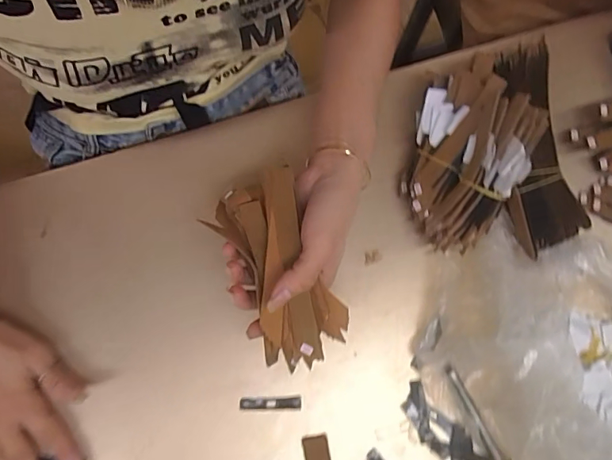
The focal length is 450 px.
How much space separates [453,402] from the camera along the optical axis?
1.282ft

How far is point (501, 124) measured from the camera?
0.37 meters

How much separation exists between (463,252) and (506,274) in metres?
0.04

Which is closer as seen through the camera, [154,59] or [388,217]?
[154,59]

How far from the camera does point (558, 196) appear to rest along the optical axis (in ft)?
1.33

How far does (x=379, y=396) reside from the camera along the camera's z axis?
399 millimetres

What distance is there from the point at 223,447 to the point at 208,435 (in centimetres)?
1.7

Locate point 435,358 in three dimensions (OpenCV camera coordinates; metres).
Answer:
(0.114, 0.113, 0.398)

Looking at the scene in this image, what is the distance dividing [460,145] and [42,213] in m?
0.39

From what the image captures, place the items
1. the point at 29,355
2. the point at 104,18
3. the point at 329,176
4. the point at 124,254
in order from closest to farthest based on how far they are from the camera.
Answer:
the point at 104,18 → the point at 329,176 → the point at 29,355 → the point at 124,254

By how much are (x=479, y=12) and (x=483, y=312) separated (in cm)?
42.3

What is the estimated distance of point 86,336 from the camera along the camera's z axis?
399 mm

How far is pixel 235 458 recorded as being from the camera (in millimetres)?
388

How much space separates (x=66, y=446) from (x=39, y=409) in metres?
0.04

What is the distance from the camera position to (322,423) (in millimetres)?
395

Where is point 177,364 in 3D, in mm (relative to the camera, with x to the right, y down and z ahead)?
(-114, 119, 401)

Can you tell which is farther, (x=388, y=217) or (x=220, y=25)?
(x=388, y=217)

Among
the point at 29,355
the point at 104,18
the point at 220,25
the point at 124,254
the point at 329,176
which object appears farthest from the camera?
the point at 124,254

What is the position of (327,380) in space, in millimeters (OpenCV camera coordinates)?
(19, 133, 401)

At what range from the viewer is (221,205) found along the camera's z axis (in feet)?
1.21

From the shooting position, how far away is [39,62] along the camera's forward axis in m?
0.27

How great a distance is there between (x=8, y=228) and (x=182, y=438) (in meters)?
0.25

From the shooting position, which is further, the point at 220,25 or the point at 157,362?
the point at 157,362
